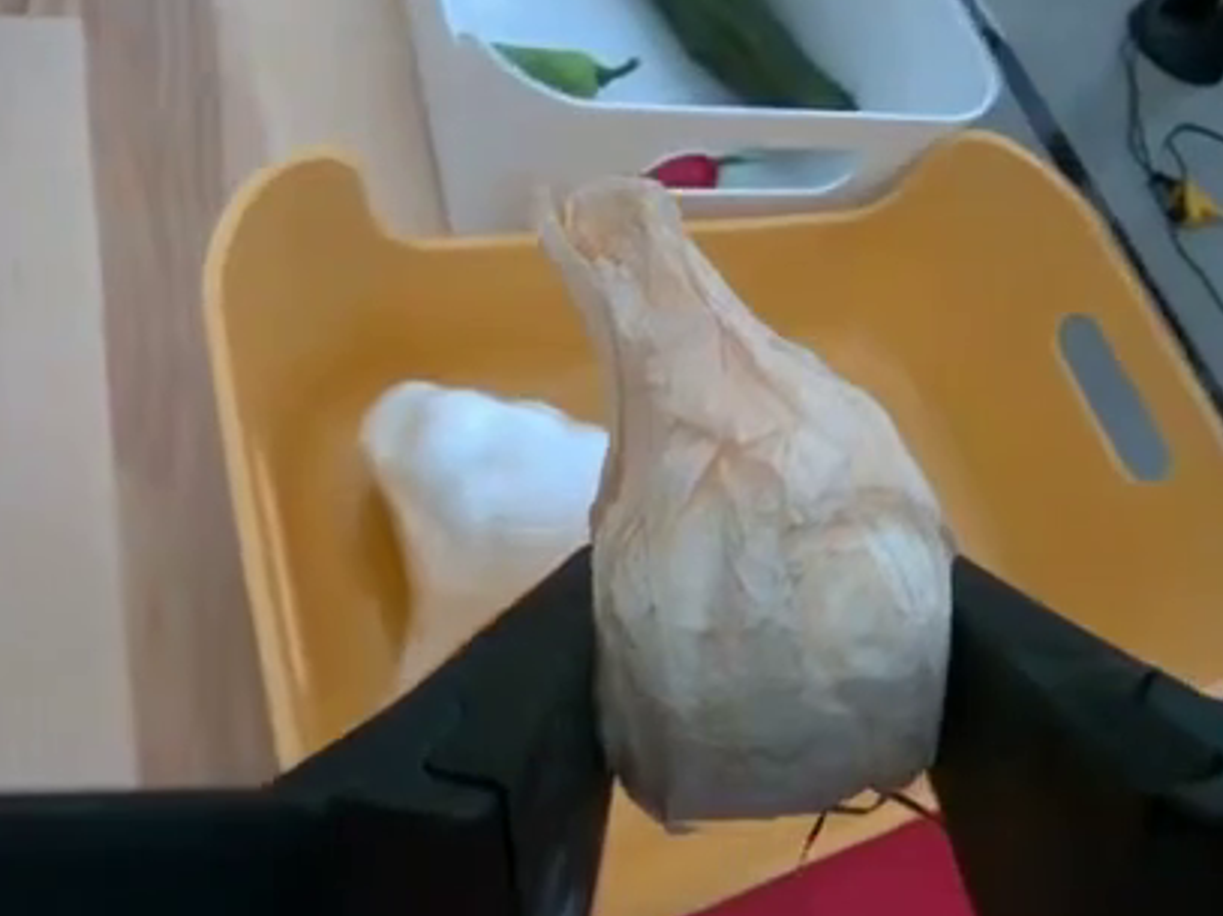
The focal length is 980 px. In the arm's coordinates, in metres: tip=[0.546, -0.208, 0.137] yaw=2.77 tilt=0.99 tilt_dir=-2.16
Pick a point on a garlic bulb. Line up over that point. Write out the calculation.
Garlic bulb: at (755, 587)
Spot straight below the gripper: (766, 591)
Offset right in the picture: about -0.012 m
Offset up in the picture: about -0.011 m
Picture right, in the arm's axes = (cos(yaw), sin(yaw)) = (cos(2.77), sin(2.77)) = (-0.932, 0.363)
Picture up, in the arm's axes = (-sin(yaw), cos(yaw)) = (-0.363, -0.932)
Move = offset right * picture right + offset up * picture up = -0.012 * (-0.932, 0.363) + (-0.011) * (-0.363, -0.932) = (0.015, 0.006) m
Goal = tip + move = (0.546, -0.208) + (0.015, 0.006) = (0.561, -0.202) m
Length of the move = sqrt(0.015^2 + 0.006^2) = 0.016 m
Lined up already (within 0.02 m)? 0.016 < 0.02, so yes
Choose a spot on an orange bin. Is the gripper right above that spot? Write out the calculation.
Orange bin: at (1110, 530)
Spot straight below the gripper: (766, 591)
Offset right in the picture: about 0.129 m
Offset up in the picture: about 0.068 m
Picture right, in the arm's axes = (cos(yaw), sin(yaw)) = (cos(2.77), sin(2.77)) = (-0.932, 0.363)
Picture up, in the arm's axes = (-sin(yaw), cos(yaw)) = (-0.363, -0.932)
Move = offset right * picture right + offset up * picture up = 0.129 * (-0.932, 0.363) + 0.068 * (-0.363, -0.932) = (-0.145, -0.017) m
Goal = tip + move = (0.546, -0.208) + (-0.145, -0.017) = (0.401, -0.225) m
Length of the move = sqrt((-0.145)^2 + (-0.017)^2) = 0.146 m
Lined up (within 0.02 m)? 0.146 >= 0.02, so no
